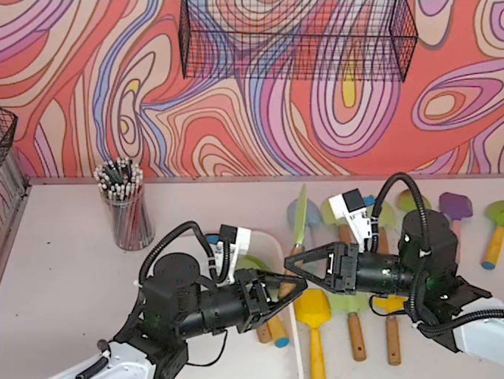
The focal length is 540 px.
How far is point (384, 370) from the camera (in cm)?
94.4
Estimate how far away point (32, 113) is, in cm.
112.3
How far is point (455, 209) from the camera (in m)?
1.17
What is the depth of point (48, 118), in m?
1.14
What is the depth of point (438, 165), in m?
1.25
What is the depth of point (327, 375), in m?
0.94
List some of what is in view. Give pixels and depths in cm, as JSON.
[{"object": "pencil cup", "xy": [120, 179], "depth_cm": 97.2}]
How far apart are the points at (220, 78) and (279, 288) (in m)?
0.51
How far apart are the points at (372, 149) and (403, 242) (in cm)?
56.5
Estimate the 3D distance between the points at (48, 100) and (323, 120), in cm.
57.3
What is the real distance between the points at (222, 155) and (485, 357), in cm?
76.1
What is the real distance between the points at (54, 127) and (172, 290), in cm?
68.4
